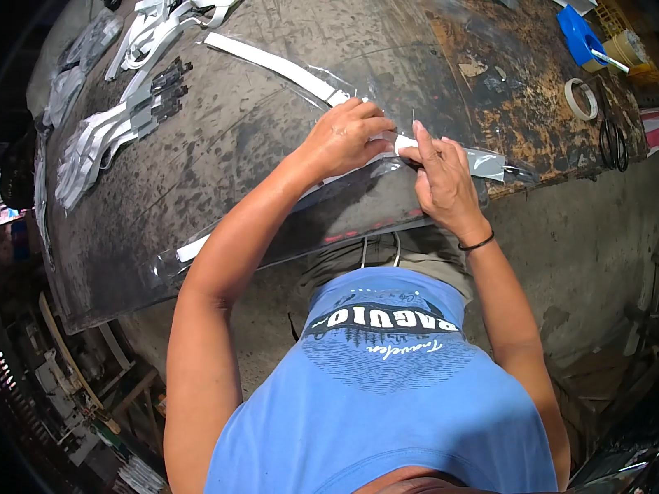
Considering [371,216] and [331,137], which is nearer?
[331,137]

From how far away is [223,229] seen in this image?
28.5 cm

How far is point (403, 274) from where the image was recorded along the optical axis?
1.481 feet

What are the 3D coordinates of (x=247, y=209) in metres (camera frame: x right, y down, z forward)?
(-0.099, -0.045, 0.289)

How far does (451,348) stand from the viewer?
228 mm

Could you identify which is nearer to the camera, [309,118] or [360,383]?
[360,383]

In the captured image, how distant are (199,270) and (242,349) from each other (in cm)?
138.1

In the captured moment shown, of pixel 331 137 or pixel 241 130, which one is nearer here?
pixel 331 137

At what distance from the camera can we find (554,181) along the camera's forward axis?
12.22 inches

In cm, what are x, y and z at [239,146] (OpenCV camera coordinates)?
(-15.6, -17.0, 38.8)

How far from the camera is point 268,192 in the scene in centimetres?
29.4

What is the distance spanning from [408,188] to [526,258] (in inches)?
45.01

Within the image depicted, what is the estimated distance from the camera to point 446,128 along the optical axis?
1.059 ft

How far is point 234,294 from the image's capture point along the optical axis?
29.5cm

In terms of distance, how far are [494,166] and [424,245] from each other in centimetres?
22.9

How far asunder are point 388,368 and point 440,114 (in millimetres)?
353

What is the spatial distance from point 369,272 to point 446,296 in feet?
0.523

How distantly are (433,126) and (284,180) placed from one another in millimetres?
234

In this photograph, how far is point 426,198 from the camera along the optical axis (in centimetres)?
31.5

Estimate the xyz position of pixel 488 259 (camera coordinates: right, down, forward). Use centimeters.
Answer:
(21.6, 1.6, 29.6)

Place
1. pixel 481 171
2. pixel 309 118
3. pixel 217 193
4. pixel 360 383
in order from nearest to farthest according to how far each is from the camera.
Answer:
pixel 360 383
pixel 481 171
pixel 309 118
pixel 217 193

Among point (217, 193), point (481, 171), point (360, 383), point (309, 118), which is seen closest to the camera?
point (360, 383)

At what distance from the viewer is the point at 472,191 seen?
30.6 cm
